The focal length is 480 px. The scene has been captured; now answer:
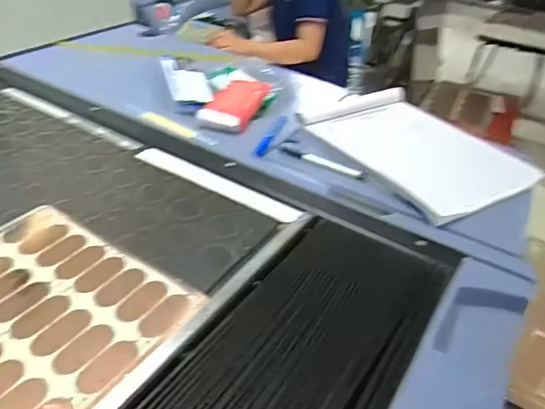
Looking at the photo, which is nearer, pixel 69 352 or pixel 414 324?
pixel 69 352

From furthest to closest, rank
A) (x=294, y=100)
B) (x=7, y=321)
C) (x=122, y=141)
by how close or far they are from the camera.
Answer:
(x=294, y=100) > (x=122, y=141) > (x=7, y=321)

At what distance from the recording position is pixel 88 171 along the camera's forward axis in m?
0.653

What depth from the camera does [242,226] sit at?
572mm

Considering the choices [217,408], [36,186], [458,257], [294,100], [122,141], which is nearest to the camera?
[217,408]

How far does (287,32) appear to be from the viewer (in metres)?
1.756

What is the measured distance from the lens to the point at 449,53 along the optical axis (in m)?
2.584

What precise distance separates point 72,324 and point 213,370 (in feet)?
0.467

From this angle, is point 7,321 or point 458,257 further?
point 458,257

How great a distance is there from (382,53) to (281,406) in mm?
2400

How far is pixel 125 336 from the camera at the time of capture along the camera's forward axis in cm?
43.7

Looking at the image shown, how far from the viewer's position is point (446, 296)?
49.4 cm

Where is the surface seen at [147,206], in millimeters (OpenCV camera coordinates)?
(-154, 2, 590)

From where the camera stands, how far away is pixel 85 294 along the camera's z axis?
1.555 feet

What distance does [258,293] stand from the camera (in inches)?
19.03

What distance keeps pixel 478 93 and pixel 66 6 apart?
179.3cm

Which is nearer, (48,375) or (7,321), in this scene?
(48,375)

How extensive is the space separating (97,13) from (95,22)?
0.087ft

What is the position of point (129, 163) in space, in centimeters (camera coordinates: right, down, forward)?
(-19.8, -5.7, 66.6)

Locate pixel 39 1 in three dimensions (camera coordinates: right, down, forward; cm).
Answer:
(-64.9, -56.4, 133.6)

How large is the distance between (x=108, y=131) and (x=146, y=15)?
105.9cm

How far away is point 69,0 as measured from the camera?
1.347 metres

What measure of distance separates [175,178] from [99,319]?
242 millimetres
